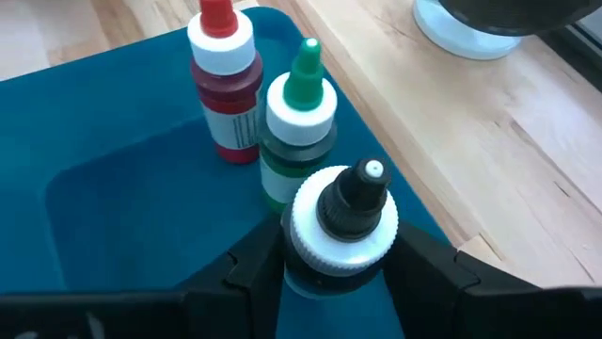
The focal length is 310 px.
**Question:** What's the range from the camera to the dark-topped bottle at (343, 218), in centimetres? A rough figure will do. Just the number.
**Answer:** 8

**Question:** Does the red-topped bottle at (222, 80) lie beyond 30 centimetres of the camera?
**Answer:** no

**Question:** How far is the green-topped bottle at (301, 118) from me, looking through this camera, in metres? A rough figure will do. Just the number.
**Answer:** 0.11

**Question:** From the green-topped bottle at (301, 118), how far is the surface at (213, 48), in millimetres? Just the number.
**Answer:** 47

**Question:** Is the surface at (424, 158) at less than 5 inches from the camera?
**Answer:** no

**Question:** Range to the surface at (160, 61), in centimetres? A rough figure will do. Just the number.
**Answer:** 17

